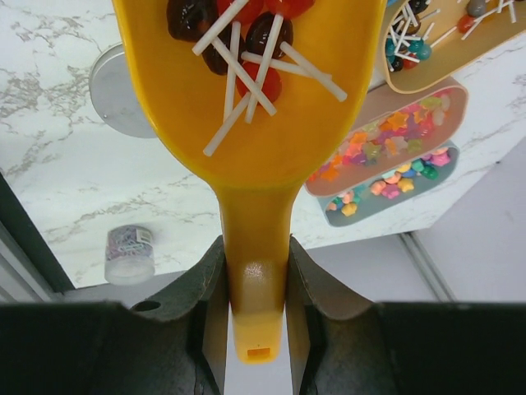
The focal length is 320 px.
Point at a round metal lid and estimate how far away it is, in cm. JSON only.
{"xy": [113, 99], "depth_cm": 25.4}
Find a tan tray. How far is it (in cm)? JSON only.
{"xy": [454, 53], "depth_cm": 29.4}
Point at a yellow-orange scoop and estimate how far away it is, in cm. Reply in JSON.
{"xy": [258, 169], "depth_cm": 8.9}
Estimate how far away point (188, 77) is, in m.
0.08
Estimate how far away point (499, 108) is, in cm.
42.9
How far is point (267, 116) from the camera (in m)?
0.09
